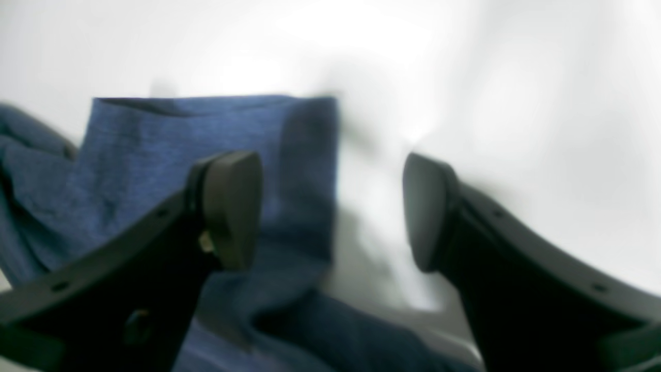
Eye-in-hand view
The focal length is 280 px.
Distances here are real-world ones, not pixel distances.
How far from the spot at 365,19 is the spot at 366,94? -> Straight line: 3.5 centimeters.
How far from the spot at 371,97 is the spot at 371,166? -> Straight line: 3.2 centimeters.
How far from the spot at 420,29 is the spot at 376,67? -> Straight line: 2.5 centimeters.
Tell me the distance from the viewpoint to the spot at 484,125. -> Roughly 11.8 centimeters from the viewpoint.
Determine whether the spot at 371,97 is positioned at a distance of less than 7 centimeters from the camera. -> No.
how about the spot at 420,29, is it farther than 20 centimeters from the camera -> No.
